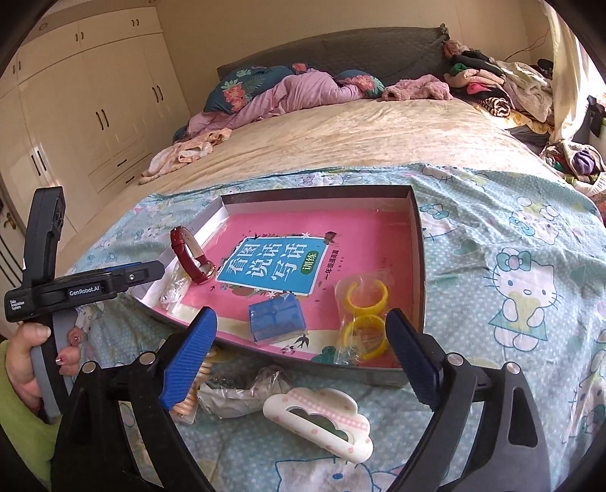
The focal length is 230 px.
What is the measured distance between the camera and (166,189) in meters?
0.665

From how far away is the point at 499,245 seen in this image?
18.1 centimetres

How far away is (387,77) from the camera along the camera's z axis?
135.6 centimetres

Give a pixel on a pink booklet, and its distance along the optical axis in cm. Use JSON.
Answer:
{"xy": [272, 265], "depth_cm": 25.5}

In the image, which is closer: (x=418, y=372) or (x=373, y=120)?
(x=418, y=372)

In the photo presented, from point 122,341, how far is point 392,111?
107.1 cm

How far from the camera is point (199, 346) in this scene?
3.48 inches

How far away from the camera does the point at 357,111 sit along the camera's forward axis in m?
0.890

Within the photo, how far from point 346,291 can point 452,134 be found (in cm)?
60.8

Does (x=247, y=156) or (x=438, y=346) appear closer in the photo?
(x=438, y=346)

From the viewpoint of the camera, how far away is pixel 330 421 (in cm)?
11.5

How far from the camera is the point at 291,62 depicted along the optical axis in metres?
1.532

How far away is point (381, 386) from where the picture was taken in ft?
0.464

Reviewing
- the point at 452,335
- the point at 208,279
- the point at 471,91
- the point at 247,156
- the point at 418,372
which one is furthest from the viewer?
the point at 471,91

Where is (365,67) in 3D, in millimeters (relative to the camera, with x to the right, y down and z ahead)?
(510, -1431, 1372)

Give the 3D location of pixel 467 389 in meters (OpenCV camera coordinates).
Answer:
(0.053, 0.045, 0.049)

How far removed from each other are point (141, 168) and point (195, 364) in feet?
8.615

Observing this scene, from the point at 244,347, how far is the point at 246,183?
0.393m
